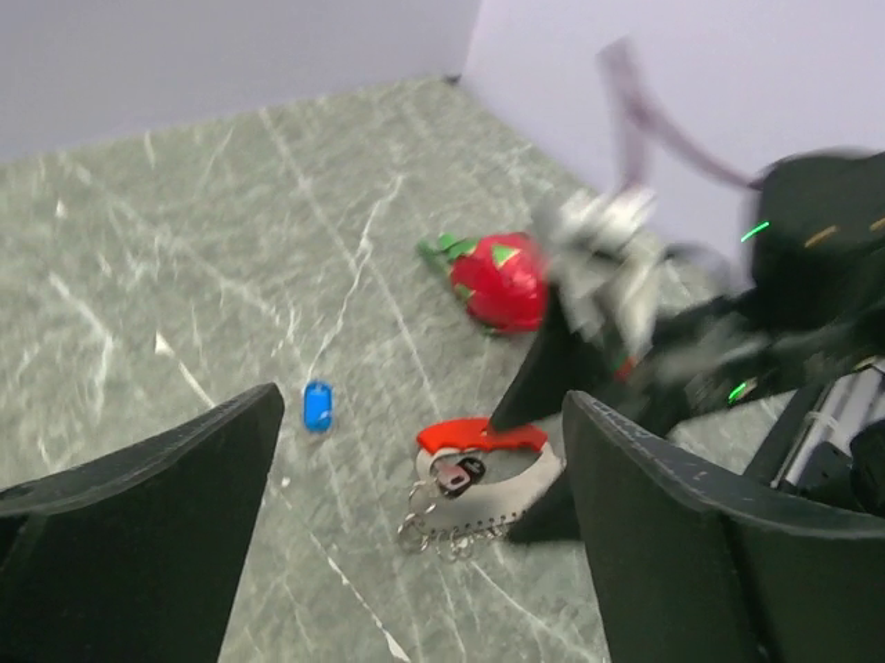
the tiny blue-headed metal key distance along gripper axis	156 millimeters.
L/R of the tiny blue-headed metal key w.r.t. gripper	Left.
